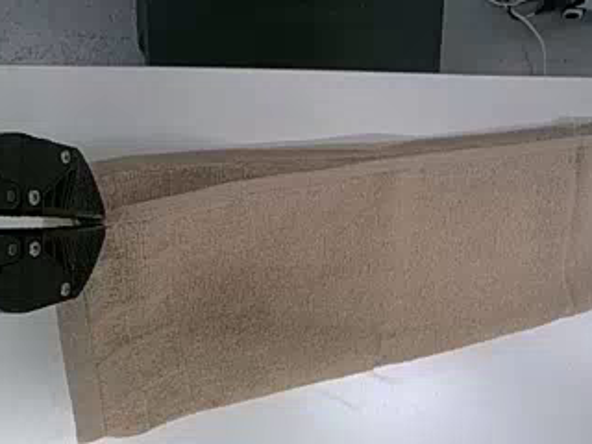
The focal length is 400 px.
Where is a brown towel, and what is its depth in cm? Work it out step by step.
Location: (306, 265)
Opposite edges: (333, 147), (360, 370)
Size in pixels = sqrt((360 - 333)^2 + (370 - 147)^2) = 225 px
True size: about 16.6 cm
Depth = focal length * true size / size in pixels = 400 * 16.6 / 225 = 29.5 cm
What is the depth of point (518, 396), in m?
0.377
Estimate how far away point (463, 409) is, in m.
0.359
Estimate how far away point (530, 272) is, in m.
0.341
